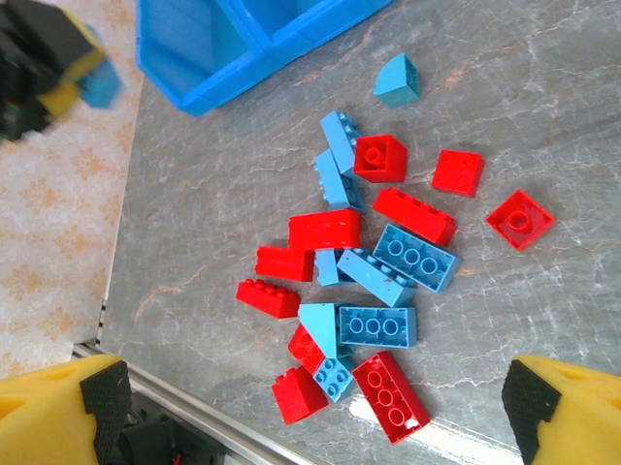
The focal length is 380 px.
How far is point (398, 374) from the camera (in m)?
0.31
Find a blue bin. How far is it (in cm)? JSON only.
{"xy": [206, 50], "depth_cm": 52.9}
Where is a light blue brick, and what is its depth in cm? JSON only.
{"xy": [419, 261], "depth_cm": 30.5}
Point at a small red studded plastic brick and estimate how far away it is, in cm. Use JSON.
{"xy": [518, 220], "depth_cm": 26.9}
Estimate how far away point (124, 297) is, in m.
0.60
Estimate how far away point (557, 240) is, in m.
0.27
